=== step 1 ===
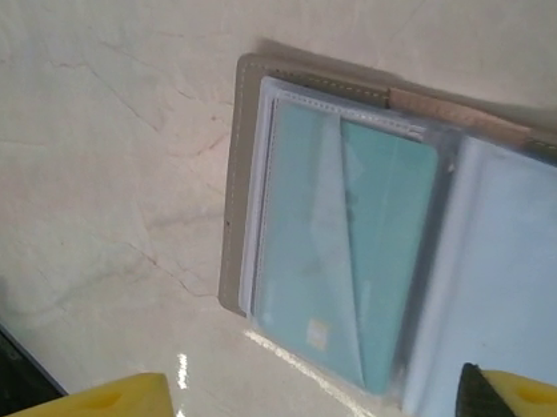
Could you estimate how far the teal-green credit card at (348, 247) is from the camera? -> 16.6 centimeters
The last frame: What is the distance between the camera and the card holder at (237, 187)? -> 21.0 centimeters
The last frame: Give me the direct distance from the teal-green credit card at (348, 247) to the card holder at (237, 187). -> 6.2 centimeters
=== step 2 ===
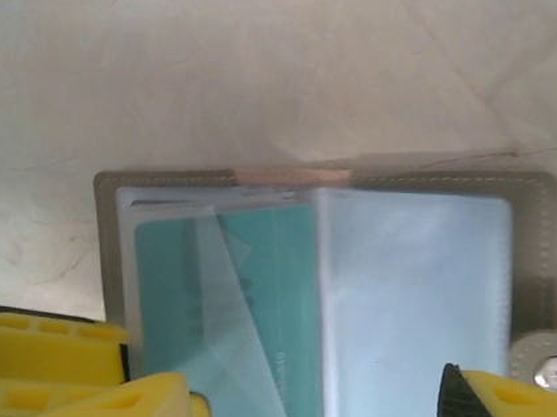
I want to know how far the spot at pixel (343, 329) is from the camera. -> 16.3 centimeters
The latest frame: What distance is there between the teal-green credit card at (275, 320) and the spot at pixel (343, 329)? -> 2.3 centimeters
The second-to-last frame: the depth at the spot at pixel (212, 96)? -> 20.8 centimeters
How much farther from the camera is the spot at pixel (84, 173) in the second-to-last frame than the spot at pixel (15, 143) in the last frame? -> 6.2 centimeters
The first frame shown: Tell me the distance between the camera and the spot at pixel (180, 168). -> 23.2 centimeters
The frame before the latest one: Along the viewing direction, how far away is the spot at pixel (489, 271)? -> 13.6 centimeters
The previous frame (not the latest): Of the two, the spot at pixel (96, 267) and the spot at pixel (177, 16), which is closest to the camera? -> the spot at pixel (177, 16)
